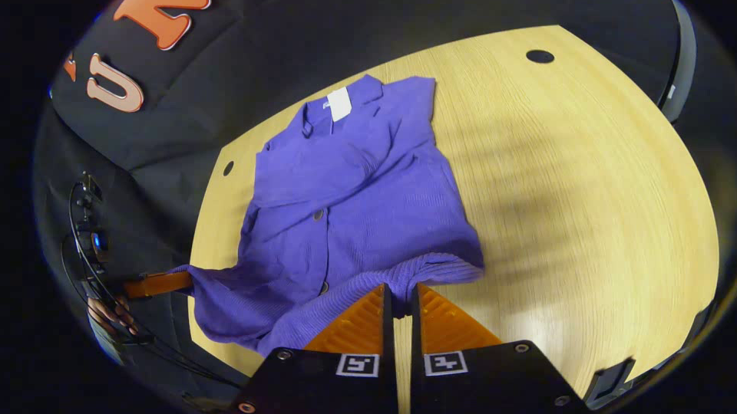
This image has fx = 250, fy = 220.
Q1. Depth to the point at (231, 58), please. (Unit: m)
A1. around 0.376 m

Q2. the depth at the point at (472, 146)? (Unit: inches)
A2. around 11.6 in

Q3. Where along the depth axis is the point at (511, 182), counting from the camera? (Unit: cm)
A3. around 25.0 cm

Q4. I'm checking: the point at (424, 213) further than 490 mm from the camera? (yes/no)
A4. no

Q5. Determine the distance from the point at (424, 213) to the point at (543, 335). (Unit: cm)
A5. around 21.0 cm

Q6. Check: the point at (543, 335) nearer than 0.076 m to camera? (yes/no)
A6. no

